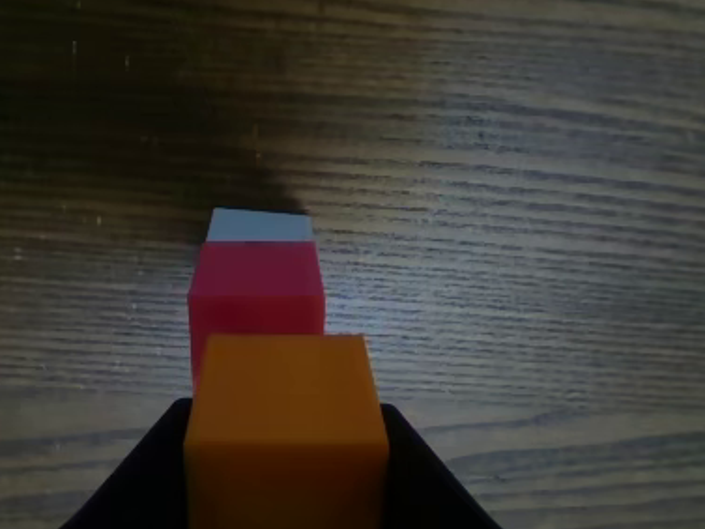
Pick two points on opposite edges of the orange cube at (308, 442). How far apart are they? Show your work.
Actual size ≈ 2.6 cm
Endpoints: (186, 442), (386, 442)
Size in pixels = 386 - 186 = 200 px
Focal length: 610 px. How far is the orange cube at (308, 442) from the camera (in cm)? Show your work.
Distance from the camera = focal length × actual size / size in pixels = 610 × 2.6 / 200 = 7.9 cm
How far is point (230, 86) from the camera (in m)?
0.152
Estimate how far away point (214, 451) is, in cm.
7.7
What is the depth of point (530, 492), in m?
0.193
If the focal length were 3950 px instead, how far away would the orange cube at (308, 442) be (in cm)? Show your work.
Distance from the camera = focal length × actual size / size in pixels = 3950 × 2.6 / 200 = 51.4 cm
